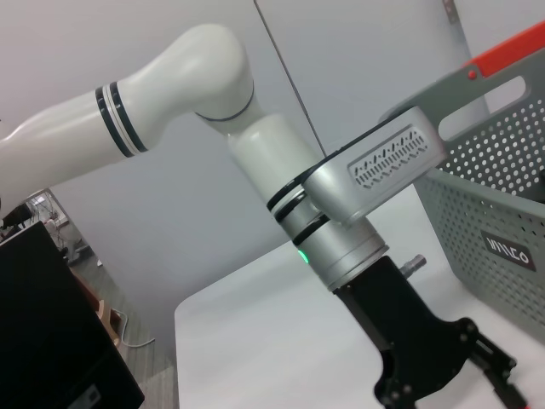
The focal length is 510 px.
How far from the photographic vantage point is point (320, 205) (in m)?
0.366

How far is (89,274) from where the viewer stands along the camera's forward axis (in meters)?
3.284

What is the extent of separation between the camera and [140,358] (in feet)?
7.383

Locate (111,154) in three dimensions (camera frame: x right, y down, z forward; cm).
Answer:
(-13.5, -4.3, 42.0)

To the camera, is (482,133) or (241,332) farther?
(241,332)

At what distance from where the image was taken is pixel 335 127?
2.675ft

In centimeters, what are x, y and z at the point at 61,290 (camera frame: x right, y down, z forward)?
(-29.3, 11.3, 70.8)

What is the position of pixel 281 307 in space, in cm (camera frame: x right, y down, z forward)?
(0.5, 12.8, 66.2)

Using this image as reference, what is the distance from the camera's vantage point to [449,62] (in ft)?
2.668

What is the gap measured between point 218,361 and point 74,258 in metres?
3.398

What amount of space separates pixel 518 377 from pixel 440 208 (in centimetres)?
15.0

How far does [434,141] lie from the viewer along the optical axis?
36.6cm

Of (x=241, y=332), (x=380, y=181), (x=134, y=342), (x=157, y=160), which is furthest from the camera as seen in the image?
(x=134, y=342)

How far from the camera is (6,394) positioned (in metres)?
0.652

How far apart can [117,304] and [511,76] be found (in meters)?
2.523

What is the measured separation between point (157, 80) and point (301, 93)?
41.7 cm

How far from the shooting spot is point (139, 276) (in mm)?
829

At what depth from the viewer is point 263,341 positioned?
2.026ft

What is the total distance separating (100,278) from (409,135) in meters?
3.061

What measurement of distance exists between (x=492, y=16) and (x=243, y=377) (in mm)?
580

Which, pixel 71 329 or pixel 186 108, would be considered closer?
pixel 186 108

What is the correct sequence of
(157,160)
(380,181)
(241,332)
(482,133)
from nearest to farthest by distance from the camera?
(380,181) → (482,133) → (241,332) → (157,160)

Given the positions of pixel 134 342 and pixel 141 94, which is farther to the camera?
pixel 134 342
